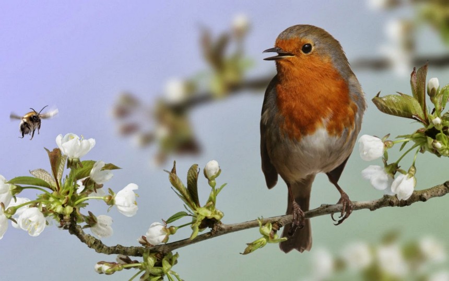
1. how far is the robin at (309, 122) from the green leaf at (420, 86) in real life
Roughly 6.9 cm.
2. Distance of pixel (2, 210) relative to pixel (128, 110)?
Roughly 17.5 cm.
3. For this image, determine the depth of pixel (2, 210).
Roughly 39.9 cm.
